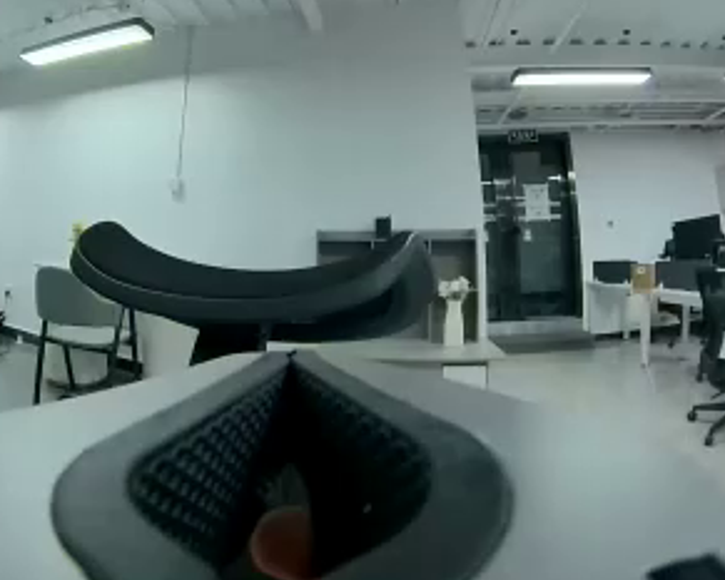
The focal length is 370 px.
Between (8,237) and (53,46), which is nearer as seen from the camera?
(53,46)

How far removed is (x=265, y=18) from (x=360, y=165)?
1.337m

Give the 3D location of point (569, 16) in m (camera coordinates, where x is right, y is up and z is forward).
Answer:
(1.713, 1.943, 2.294)

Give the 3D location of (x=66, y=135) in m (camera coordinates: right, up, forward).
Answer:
(-2.429, 1.136, 2.317)

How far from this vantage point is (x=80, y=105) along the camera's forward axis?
2.287m

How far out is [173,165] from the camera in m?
2.282

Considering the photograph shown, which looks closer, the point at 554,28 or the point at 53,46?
the point at 53,46

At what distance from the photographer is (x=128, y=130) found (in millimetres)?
2281

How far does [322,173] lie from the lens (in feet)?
7.300

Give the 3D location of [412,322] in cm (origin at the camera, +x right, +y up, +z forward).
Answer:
(5.1, -3.4, 40.8)

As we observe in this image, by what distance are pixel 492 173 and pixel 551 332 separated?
2.171 meters

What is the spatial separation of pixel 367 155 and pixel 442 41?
93.6cm

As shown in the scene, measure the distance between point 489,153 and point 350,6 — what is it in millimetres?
3233

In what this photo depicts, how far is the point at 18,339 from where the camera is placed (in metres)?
2.492

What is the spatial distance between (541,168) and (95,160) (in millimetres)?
5158

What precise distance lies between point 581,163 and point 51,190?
5841mm

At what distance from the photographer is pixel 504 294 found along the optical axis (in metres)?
5.037

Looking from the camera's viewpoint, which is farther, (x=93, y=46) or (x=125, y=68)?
(x=125, y=68)

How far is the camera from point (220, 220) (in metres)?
2.293

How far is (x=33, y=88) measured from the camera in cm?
230.6

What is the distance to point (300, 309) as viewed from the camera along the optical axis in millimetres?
245
